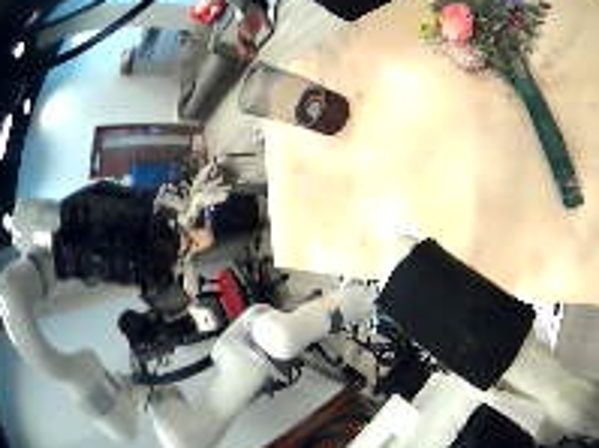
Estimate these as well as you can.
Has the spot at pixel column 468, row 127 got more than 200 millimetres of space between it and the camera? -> Yes
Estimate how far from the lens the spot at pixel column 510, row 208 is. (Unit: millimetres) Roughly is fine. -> 285
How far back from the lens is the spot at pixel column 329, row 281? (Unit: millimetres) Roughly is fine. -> 1731
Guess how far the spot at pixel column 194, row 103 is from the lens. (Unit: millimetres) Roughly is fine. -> 3323
